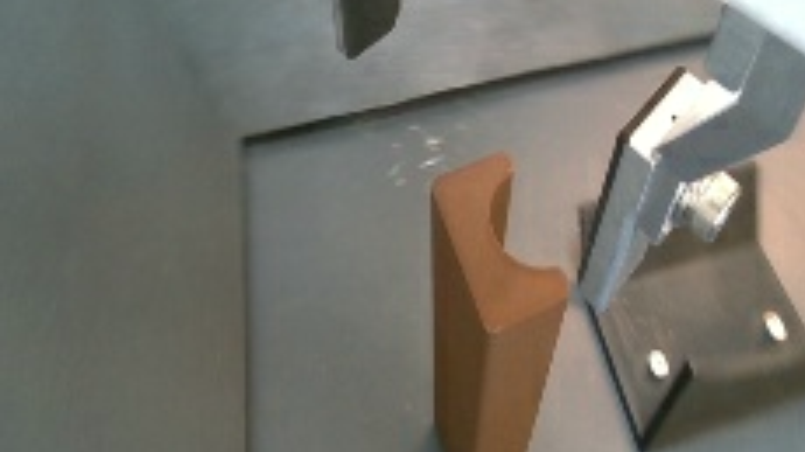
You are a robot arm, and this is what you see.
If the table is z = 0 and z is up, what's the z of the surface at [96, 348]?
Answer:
68 millimeters.
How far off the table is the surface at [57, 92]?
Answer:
93 millimeters.
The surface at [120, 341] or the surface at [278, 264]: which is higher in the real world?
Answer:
The surface at [120, 341].
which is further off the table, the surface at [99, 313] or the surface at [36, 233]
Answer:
The surface at [36, 233].
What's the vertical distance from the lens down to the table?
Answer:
290 millimeters.
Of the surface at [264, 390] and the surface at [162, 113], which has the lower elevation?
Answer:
The surface at [264, 390].
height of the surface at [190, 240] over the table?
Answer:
35 millimeters.
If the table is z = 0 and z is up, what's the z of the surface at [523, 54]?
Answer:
19 millimeters.
